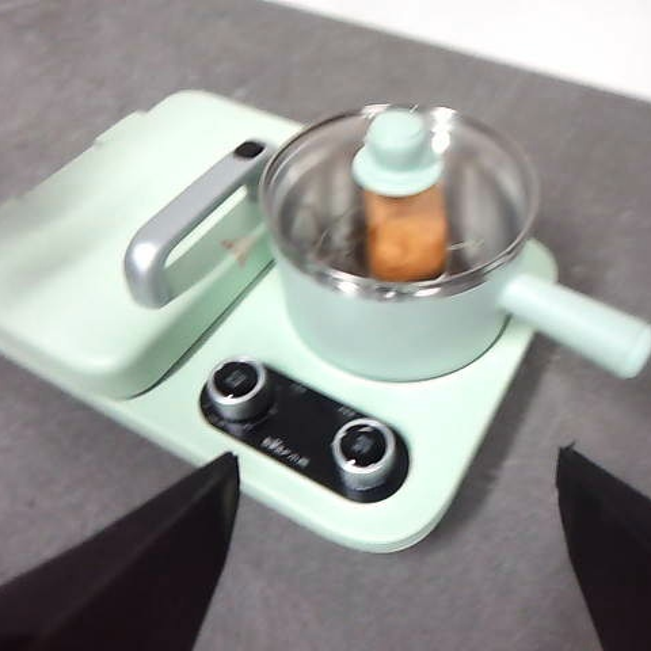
how much to move the arm left or right and up or down so it lines up with the lid at [384, 148]
Use m. Use signs: + is right and down.
Answer:
(-0.007, -0.042)
The lid at [384, 148]: how far in front of the fingers, along the direction the hand points? Use m.
Answer:
0.226
